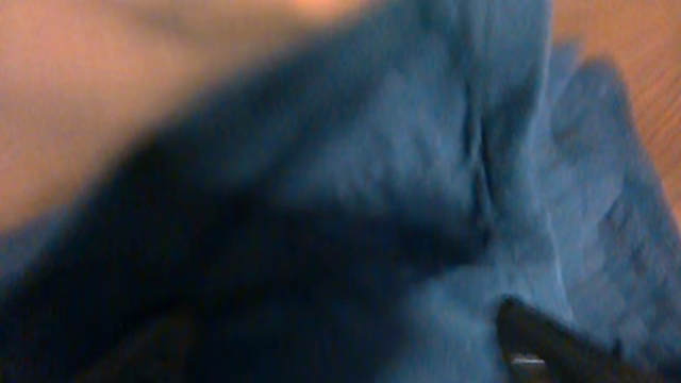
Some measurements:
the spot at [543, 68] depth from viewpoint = 0.224m
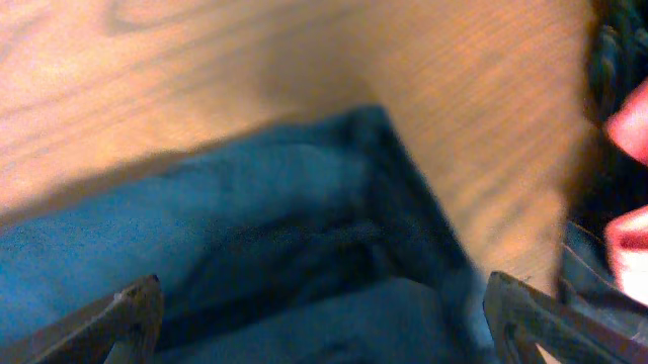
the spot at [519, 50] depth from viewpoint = 0.216m
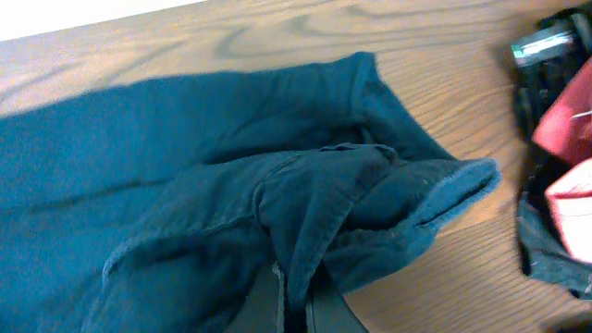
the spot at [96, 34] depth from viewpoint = 0.344m
